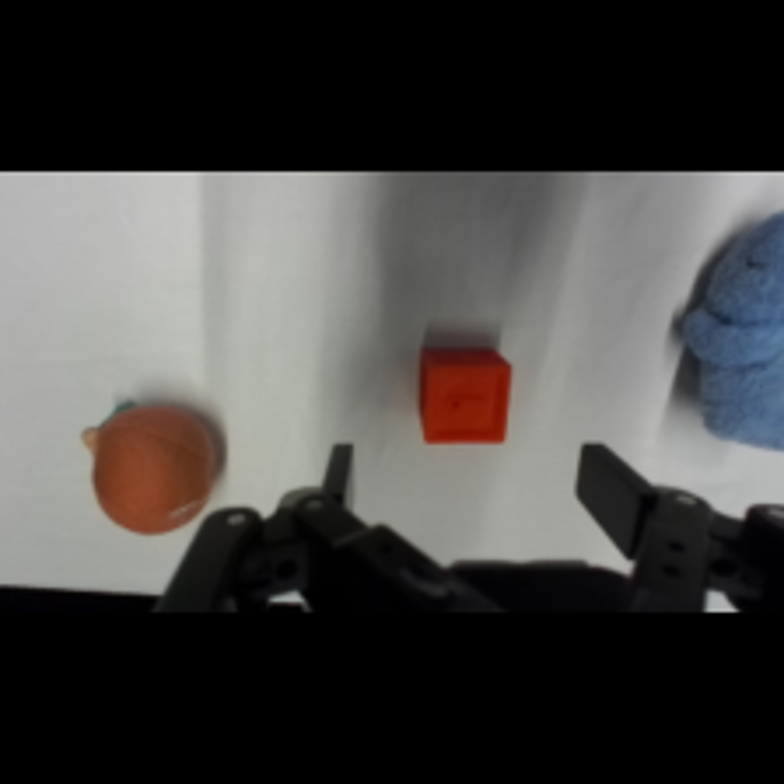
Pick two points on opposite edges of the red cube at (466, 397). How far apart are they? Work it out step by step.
Physical span ≈ 5.9 cm
Endpoints: (421, 397), (509, 397)
Span in the image = 509 − 421 = 88 px
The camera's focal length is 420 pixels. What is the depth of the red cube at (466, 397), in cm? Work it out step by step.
Distance = focal length × physical span ÷ span in the image = 420 × 5.9 ÷ 88 = 28.2 cm
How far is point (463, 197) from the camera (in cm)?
29.1
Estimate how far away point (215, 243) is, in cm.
30.2
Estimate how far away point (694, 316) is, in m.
0.296
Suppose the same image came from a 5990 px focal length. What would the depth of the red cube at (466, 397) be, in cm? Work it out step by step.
Distance = focal length × physical span ÷ span in the image = 5990 × 5.9 ÷ 88 = 401.6 cm
